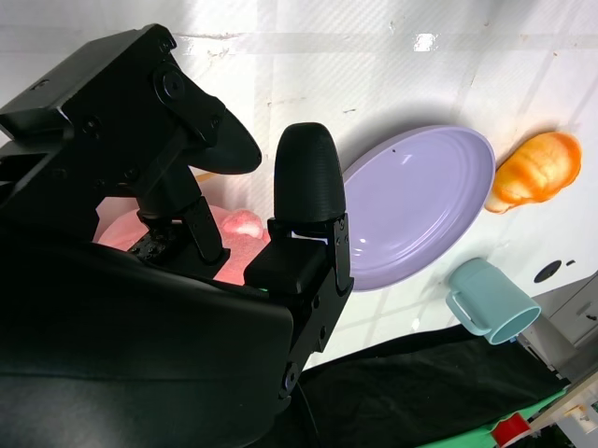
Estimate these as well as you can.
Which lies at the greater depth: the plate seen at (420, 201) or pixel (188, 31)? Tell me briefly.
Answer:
Farther: the plate seen at (420, 201)
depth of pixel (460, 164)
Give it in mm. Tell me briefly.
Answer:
Around 351 millimeters.
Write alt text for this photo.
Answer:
A black robot gripper over a white surface with a purple plate, a bread-like item and a light blue-green mug.
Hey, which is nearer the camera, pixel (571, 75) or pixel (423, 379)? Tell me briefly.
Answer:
Pixel (571, 75) is nearer the lens.
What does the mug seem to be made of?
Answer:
It looks like it is made of smooth plastic or ceramic.
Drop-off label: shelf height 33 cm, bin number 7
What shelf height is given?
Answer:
33 cm
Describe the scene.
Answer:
A black gripper reaches over a white surface, with a pink object partly hidden behind it. Near it are a light purple plate, an orange and cream bread-like item and a pale blue-green mug lying on its side. Black fabric and some green and red things are visible near the bottom edge.
